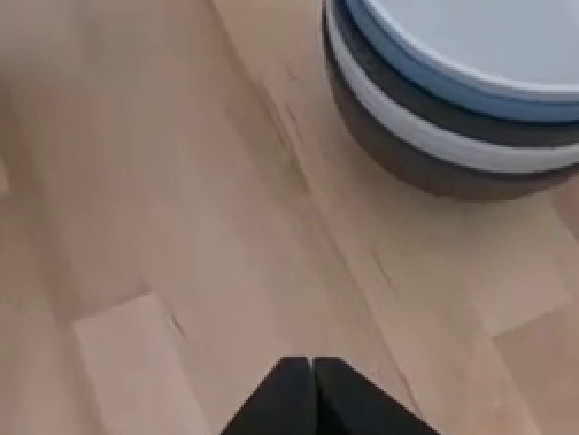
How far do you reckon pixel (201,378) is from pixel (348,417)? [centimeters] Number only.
26.4

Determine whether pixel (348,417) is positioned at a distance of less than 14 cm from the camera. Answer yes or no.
Yes

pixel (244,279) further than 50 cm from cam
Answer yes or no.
No

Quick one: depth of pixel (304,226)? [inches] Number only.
14.7

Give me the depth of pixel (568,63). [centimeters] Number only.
32.9

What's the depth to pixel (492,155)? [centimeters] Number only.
29.5

